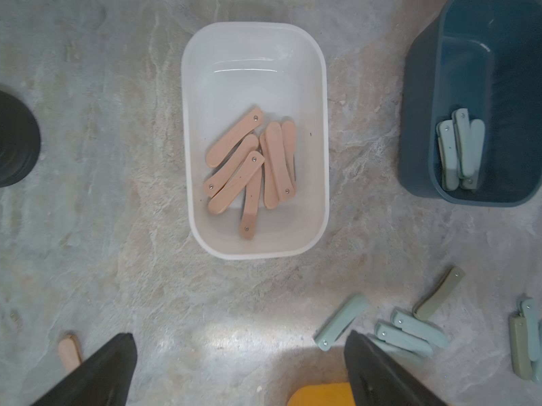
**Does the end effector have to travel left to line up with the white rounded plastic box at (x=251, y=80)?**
no

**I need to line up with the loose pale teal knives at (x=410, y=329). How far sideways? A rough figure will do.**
25 cm to the right

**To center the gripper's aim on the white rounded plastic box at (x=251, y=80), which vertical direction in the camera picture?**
up

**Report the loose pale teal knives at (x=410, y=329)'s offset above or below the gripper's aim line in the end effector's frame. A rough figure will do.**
21 cm down

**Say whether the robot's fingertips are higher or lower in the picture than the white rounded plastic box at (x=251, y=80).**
lower

